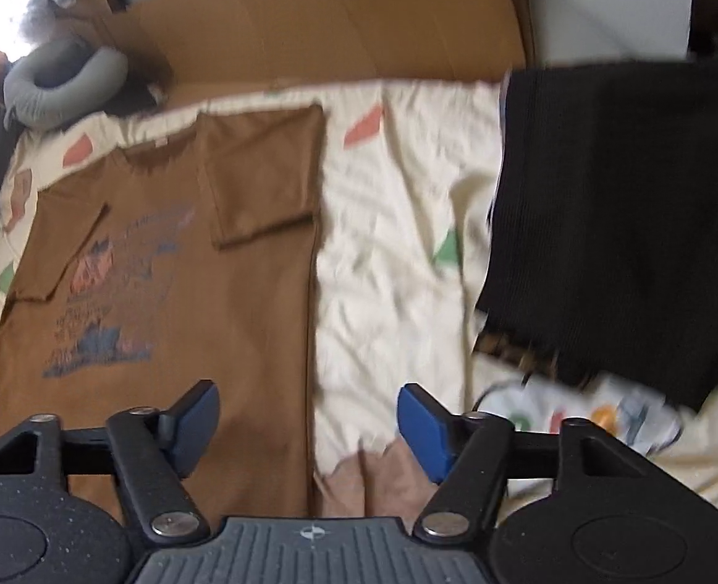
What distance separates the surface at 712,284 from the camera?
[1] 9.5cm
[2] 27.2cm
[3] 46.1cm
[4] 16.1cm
2

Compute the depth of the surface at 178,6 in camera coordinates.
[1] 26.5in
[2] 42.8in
1

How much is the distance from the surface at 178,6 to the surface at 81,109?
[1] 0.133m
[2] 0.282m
2

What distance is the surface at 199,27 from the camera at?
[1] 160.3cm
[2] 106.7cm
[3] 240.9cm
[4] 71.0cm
4

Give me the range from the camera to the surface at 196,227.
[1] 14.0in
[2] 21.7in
2

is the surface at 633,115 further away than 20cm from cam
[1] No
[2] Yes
2

